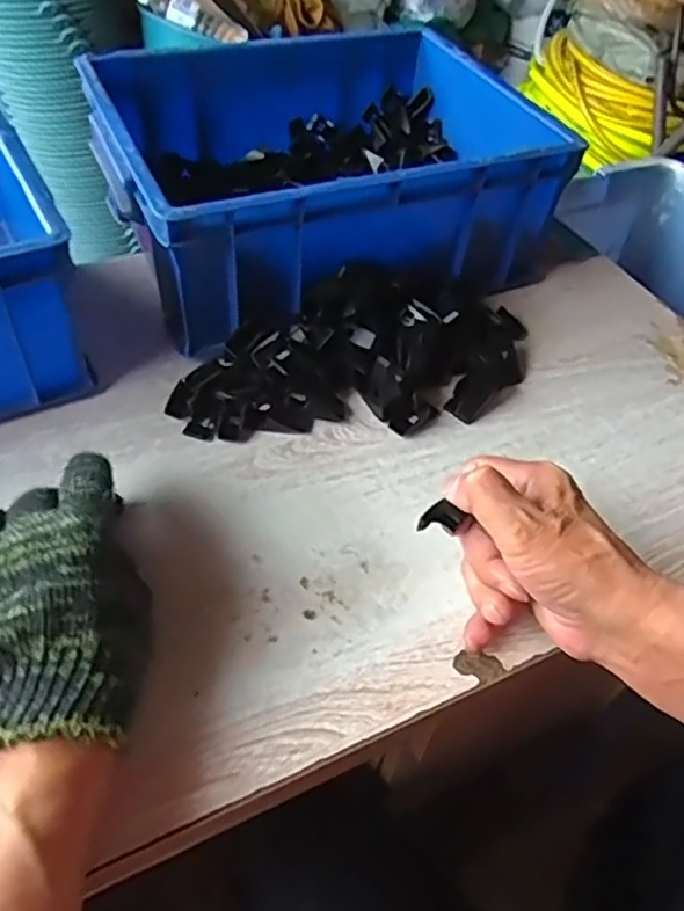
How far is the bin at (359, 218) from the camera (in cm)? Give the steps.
Opposite edges: (124, 215), (561, 124)
Actual size ≈ 37.9 cm
Apparent size = √((561 − 124)² + (215 − 124)²) = 446 px
Focal length ≈ 700 px
Distance from the camera = focal length × actual size ÷ apparent size = 700 × 37.9 ÷ 446 = 59.5 cm
